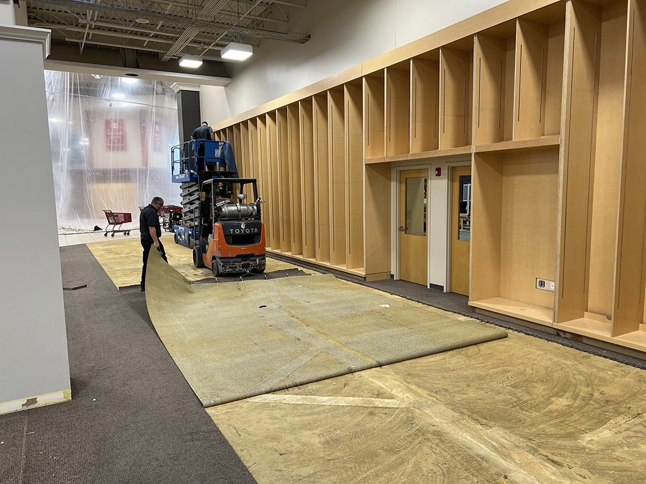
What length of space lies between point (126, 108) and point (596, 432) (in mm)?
20458

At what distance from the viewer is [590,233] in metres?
5.23

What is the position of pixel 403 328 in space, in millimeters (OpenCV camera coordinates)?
(945, 1019, 5453)

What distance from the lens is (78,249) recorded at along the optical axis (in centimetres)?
1369

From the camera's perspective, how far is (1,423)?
3.46 meters

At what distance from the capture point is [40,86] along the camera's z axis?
3.55 meters

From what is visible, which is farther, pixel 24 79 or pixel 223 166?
pixel 223 166

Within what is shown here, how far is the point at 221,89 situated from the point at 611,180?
14.4 m

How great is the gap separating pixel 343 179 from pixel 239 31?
492cm

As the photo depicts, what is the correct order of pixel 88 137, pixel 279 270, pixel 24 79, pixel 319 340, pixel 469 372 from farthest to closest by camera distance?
1. pixel 88 137
2. pixel 279 270
3. pixel 319 340
4. pixel 469 372
5. pixel 24 79

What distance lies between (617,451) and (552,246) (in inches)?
127

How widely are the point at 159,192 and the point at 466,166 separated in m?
16.3

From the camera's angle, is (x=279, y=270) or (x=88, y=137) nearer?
(x=279, y=270)

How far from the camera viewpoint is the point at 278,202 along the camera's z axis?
11.7 metres

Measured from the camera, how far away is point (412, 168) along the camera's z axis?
8078 mm

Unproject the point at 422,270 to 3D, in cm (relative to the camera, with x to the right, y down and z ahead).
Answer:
(174, 50, 807)

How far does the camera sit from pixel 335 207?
366 inches

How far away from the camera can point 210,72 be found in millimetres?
15750

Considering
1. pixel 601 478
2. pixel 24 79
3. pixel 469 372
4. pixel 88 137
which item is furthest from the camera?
pixel 88 137

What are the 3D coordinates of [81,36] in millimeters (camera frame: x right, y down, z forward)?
(-7464, -6371, 14359)

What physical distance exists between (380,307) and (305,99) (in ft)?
17.9

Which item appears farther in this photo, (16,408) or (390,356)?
(390,356)

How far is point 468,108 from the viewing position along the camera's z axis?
696 centimetres
